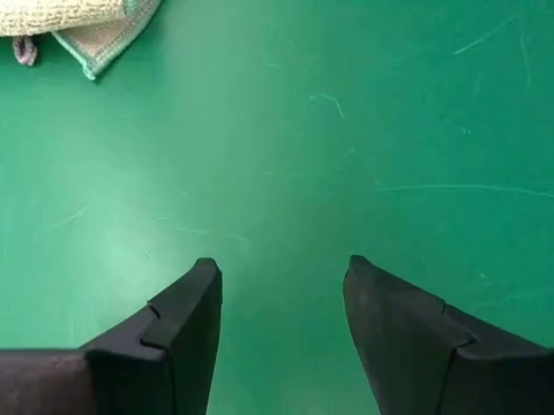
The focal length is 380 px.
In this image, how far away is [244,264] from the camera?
155mm

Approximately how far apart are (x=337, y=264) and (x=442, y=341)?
9.7 cm

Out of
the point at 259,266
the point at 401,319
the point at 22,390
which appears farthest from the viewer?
the point at 259,266

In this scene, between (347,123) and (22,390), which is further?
(347,123)

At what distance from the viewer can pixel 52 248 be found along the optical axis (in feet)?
0.489

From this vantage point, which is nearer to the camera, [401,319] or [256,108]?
[401,319]

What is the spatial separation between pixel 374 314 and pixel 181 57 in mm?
151

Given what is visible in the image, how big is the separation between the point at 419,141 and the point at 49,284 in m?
0.175

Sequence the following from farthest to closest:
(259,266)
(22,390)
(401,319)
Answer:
(259,266) → (401,319) → (22,390)

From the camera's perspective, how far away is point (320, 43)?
0.624 ft

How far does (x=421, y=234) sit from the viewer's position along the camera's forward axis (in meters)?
0.167

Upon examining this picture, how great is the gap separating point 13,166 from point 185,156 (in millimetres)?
77

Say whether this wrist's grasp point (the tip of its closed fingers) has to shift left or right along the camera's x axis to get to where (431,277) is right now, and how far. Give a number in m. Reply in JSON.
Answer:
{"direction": "right", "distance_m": 0.063}

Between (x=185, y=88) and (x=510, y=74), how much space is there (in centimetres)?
16.2

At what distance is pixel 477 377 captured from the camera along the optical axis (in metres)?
0.055

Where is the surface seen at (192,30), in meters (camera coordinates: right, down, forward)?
(-0.043, -0.088, 0.184)

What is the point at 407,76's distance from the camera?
0.624 ft

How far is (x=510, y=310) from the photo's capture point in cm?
16.1

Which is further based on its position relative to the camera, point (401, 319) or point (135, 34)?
point (135, 34)

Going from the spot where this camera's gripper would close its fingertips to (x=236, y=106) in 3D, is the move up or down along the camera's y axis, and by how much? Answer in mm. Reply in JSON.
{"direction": "up", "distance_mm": 68}

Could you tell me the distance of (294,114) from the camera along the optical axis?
17.8cm

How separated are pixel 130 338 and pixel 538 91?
21.9cm

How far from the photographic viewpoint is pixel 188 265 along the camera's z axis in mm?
153

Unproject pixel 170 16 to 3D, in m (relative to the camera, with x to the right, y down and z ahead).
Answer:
(-0.054, -0.096, 0.184)

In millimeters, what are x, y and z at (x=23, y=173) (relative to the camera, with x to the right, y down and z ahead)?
(-113, -15, 156)

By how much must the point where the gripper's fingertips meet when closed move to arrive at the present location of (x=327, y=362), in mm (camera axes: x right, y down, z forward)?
(18, 41, 38)

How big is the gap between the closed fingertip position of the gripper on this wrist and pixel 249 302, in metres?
0.047
